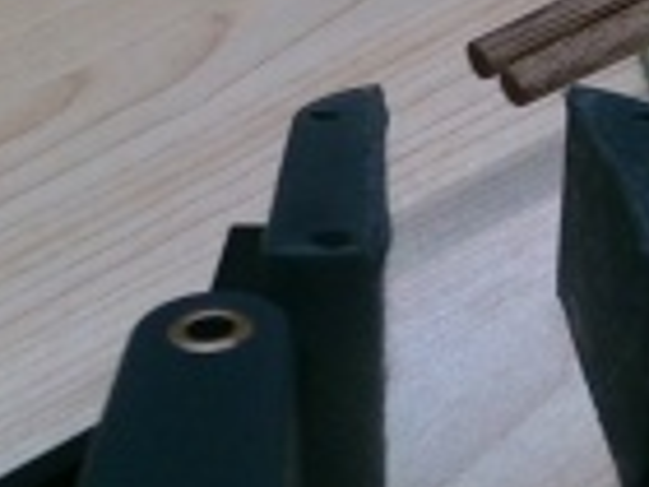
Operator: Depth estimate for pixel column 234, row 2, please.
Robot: 221 mm.
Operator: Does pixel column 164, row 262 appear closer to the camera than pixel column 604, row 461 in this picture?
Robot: No.
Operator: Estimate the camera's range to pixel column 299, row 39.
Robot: 214 mm.
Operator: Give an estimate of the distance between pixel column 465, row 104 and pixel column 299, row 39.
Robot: 40 mm.
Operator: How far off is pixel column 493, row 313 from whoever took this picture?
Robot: 174 mm.
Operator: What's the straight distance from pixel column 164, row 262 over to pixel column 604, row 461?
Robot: 82 mm.
